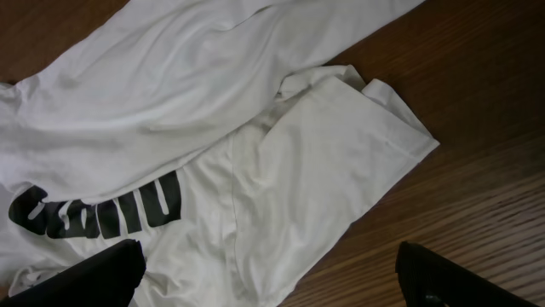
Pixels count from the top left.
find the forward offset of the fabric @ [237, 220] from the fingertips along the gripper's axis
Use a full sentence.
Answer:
Along the gripper's pointing direction, the fabric @ [237, 220] lies ahead of the fingertips by 0.15 metres.
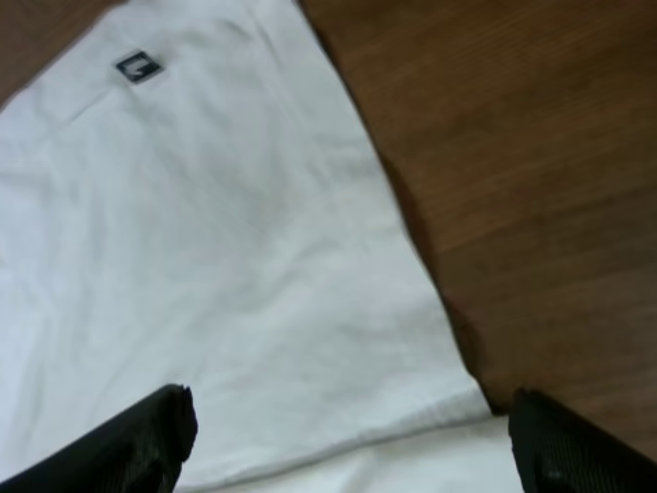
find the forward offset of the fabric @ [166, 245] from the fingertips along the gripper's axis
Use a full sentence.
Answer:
Along the gripper's pointing direction, the fabric @ [166, 245] lies ahead of the fingertips by 0.14 metres.
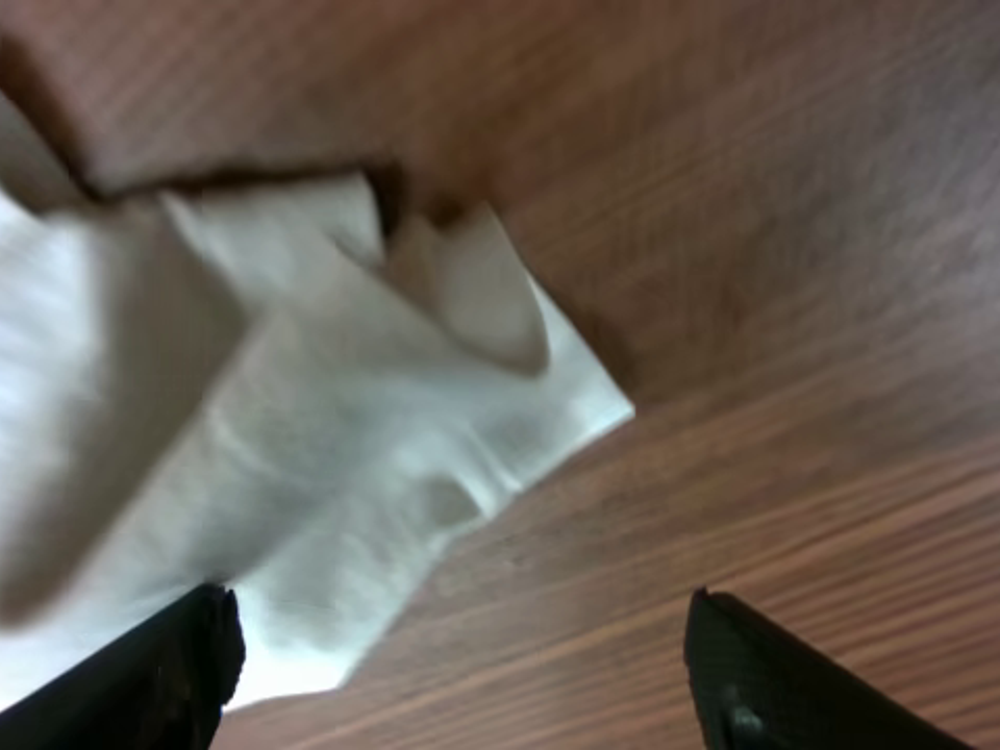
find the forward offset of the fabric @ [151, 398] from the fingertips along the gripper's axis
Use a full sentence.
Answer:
Along the gripper's pointing direction, the fabric @ [151, 398] lies ahead of the fingertips by 0.04 metres.
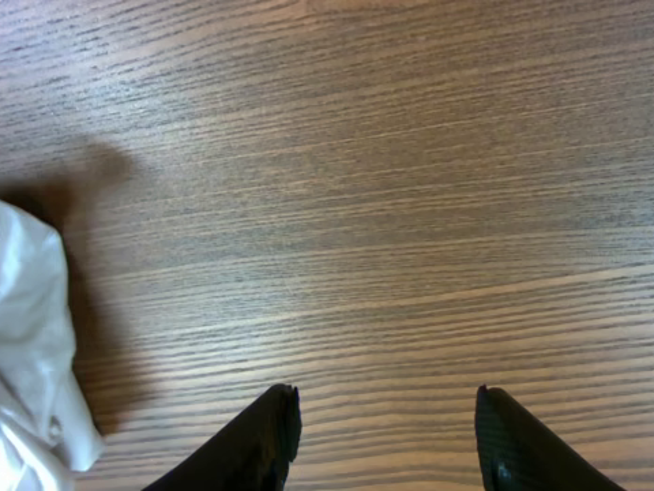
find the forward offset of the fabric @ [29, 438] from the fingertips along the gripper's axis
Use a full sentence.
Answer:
Along the gripper's pointing direction, the fabric @ [29, 438] lies ahead of the fingertips by 0.09 metres.
